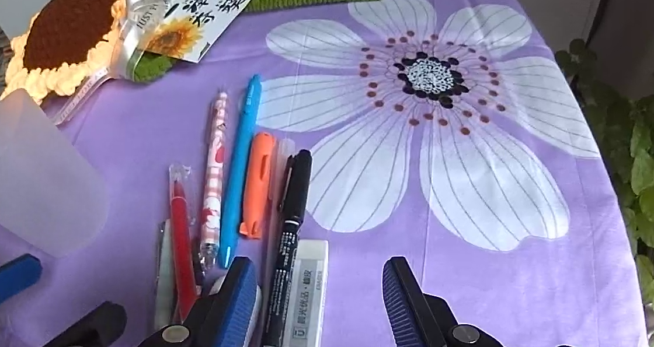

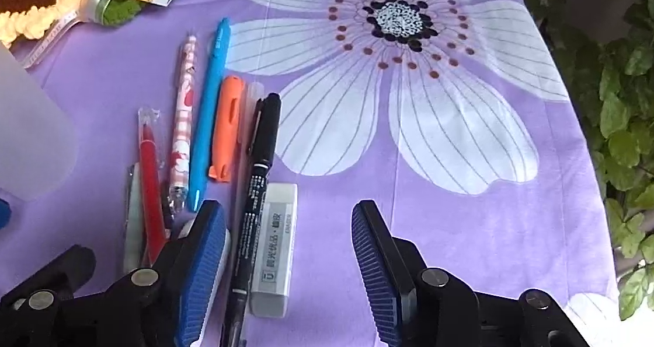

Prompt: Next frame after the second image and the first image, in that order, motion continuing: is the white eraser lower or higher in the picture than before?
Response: lower

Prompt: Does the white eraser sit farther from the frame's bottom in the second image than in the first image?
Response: yes

